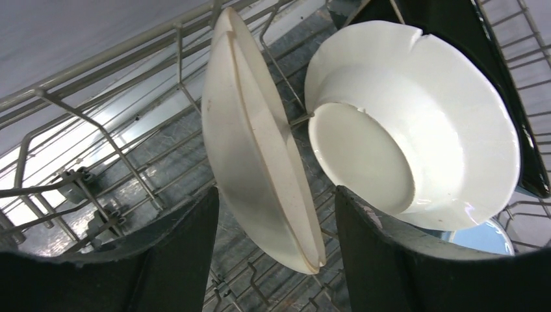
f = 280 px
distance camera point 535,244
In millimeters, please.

Roughly 447 millimeters.

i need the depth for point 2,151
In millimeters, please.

Roughly 265 millimeters.

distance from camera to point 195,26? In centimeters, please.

Roughly 20.0 centimeters.

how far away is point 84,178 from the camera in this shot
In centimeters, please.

Roughly 27.8 centimeters.

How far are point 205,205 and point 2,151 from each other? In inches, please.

Roughly 10.8 inches.

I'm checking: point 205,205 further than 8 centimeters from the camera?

Yep.

